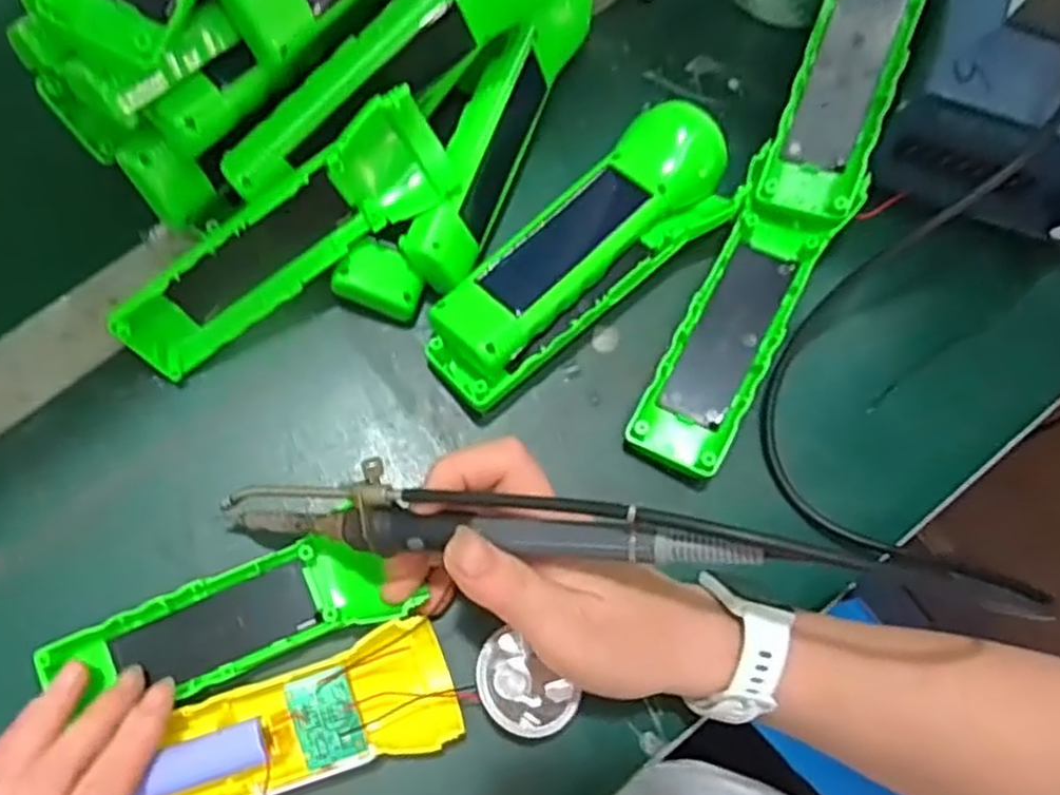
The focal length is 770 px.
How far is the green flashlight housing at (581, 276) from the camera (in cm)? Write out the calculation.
Edges: (434, 374), (723, 134)
Real size ≈ 17.8 cm
Apparent size = √((723 - 434)² + (374 - 134)²) = 376 px
Distance = focal length × real size / apparent size = 770 × 17.8 / 376 = 36.5 cm
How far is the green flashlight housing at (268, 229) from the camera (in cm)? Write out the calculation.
Edges: (145, 361), (431, 127)
Real size ≈ 16.4 cm
Apparent size = √((431 - 145)² + (361 - 127)²) = 370 px
Distance = focal length × real size / apparent size = 770 × 16.4 / 370 = 34.1 cm
